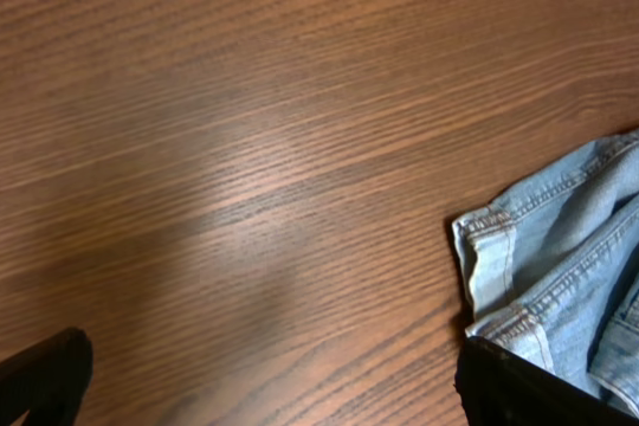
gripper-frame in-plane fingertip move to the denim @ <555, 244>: 18.1 cm to the right / 5.4 cm down.
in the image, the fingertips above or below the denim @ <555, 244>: Below.
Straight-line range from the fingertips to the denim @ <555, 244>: 23.7 cm.
